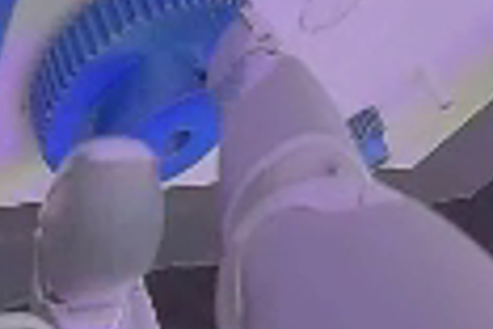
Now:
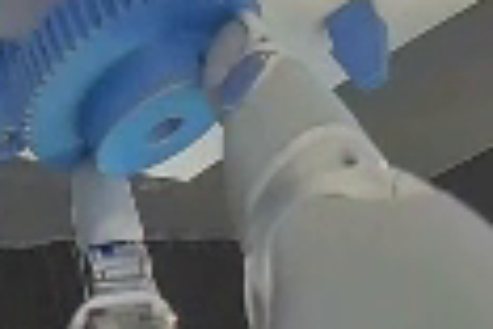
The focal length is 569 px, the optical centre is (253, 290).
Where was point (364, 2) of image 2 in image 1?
out of view
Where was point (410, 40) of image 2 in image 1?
out of view
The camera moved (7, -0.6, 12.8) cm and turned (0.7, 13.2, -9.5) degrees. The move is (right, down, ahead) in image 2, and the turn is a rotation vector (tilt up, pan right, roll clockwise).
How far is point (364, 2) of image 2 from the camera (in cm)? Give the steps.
In image 1: out of view, so can't triangulate
Estimated depth ≈ 19.0 cm
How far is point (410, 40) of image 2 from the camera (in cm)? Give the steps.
In image 1: out of view, so can't triangulate
Estimated depth ≈ 24.8 cm
